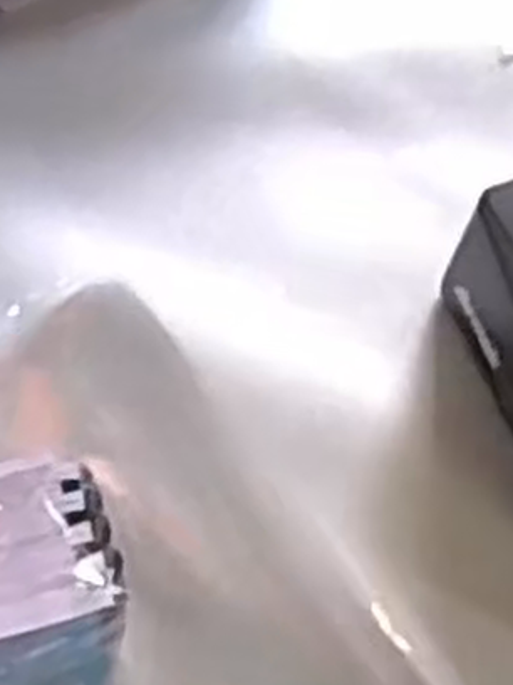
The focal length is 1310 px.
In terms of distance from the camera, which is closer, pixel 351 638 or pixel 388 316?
pixel 351 638

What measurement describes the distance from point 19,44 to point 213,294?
175 millimetres

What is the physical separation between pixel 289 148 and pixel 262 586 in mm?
215

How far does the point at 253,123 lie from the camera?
0.653 metres

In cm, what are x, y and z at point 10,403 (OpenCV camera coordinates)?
(-10.9, 2.7, 58.3)

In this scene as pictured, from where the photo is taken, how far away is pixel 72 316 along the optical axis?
60.4 centimetres

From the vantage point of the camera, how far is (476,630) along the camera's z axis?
56.1cm

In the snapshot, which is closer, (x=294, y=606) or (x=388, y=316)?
(x=294, y=606)

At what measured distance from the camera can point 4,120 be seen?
652mm

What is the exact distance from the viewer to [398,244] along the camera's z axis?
62.6cm

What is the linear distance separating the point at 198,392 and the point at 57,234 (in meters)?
0.107

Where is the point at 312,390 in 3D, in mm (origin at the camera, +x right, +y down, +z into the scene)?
(25, 21, 598)

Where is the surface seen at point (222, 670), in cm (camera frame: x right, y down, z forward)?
(-1.4, 13.3, 54.6)

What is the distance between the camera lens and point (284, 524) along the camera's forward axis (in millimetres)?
572

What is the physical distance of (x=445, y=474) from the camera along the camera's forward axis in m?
0.586

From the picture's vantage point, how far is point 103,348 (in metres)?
0.598

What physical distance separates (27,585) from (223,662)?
14.8 centimetres

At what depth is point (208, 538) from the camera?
56.8 centimetres

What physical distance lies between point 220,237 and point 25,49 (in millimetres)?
149

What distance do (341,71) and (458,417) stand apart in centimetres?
18.8
